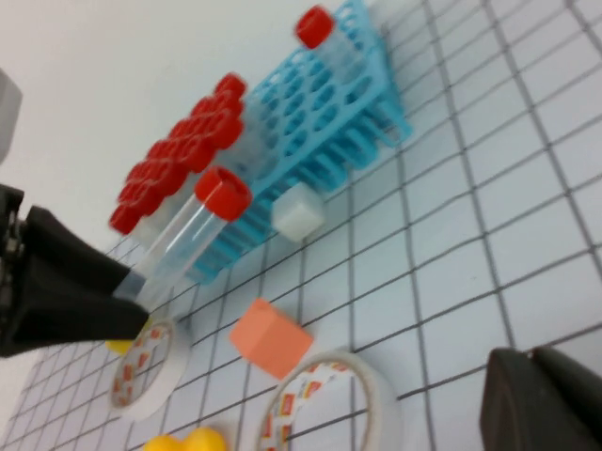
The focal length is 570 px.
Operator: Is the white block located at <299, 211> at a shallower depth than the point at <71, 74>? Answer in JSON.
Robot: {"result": true}
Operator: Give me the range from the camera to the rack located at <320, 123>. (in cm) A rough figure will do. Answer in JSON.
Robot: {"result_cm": 44}
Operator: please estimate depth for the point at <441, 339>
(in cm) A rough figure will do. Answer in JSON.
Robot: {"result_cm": 30}
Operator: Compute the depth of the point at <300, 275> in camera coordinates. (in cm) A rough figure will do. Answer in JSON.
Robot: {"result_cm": 42}
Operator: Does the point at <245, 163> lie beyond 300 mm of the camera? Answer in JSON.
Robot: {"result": true}
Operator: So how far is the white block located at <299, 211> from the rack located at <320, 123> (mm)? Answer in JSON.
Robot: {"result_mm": 71}
